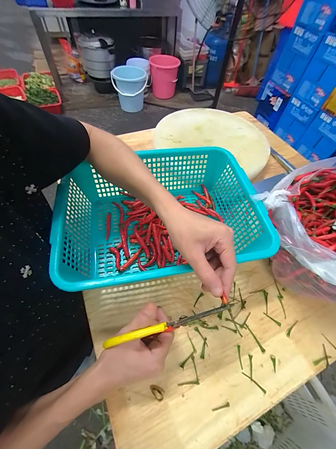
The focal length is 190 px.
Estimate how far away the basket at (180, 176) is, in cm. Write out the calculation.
Edges: (49, 275), (278, 233)
True span ≈ 50.9 cm
Span in the image = √((278 − 49)² + (275 − 233)²) = 233 px
Depth = focal length × true span / span in the image = 190 × 50.9 / 233 = 41.5 cm
